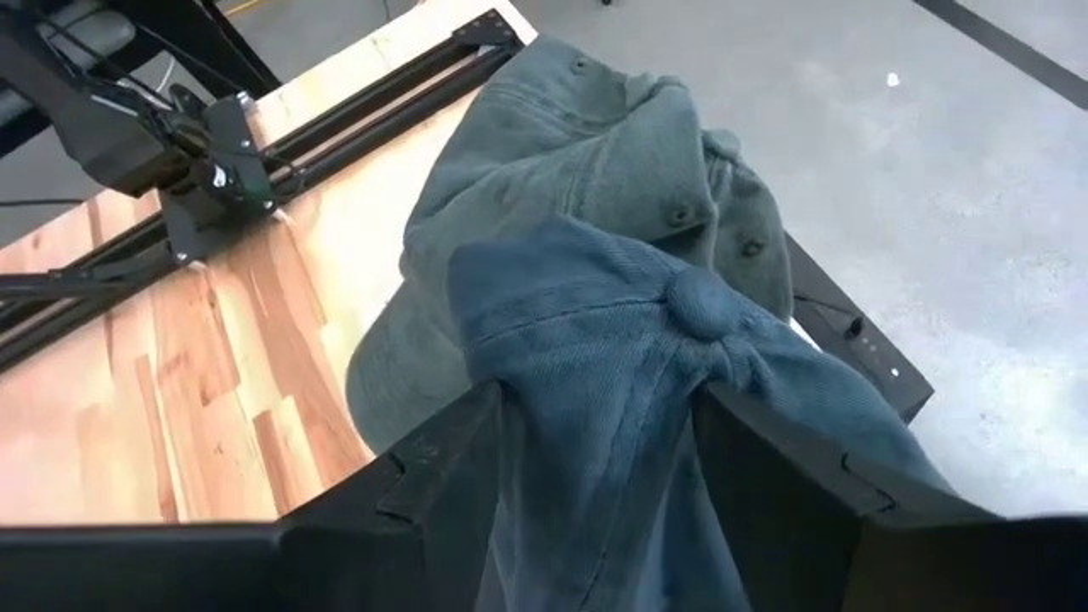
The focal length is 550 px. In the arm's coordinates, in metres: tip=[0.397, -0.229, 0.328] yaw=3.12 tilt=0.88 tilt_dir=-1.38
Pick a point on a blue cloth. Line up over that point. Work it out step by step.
Blue cloth: pixel (602, 325)
Going straight down, the gripper lands at: (607, 399)
Error right in the picture ≈ 0.001 m
Error up in the picture ≈ 0.014 m
Picture right, in the arm's axes = (cos(yaw), sin(yaw)) = (cos(3.12), sin(3.12)) = (-1.000, 0.022)
Picture up, in the arm's axes = (-sin(yaw), cos(yaw)) = (-0.022, -1.000)
Move = error right × picture right + error up × picture up = 0.001 × (-1.000, 0.022) + 0.014 × (-0.022, -1.000) = (-0.001, -0.014) m
Target = tip + move = (0.397, -0.229) + (-0.001, -0.014) = (0.396, -0.243) m
Length of the move = √((-0.001)² + (-0.014)²) = 0.014 m
Lined up to begin with (within 0.02 m)? 0.014 < 0.02, so yes
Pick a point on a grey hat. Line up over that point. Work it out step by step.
Grey hat: pixel (568, 152)
Going straight down, the gripper lands at: (607, 399)
Error right in the picture ≈ -0.013 m
Error up in the picture ≈ 0.098 m
Picture right, in the arm's axes = (cos(yaw), sin(yaw)) = (cos(3.12), sin(3.12)) = (-1.000, 0.022)
Picture up, in the arm's axes = (-sin(yaw), cos(yaw)) = (-0.022, -1.000)
Move = error right × picture right + error up × picture up = -0.013 × (-1.000, 0.022) + 0.098 × (-0.022, -1.000) = (0.011, -0.098) m
Target = tip + move = (0.397, -0.229) + (0.011, -0.098) = (0.408, -0.327) m
Length of the move = √(0.011² + (-0.098)²) = 0.099 m
Lined up to begin with (within 0.02 m)? 0.099 ≥ 0.02, so no
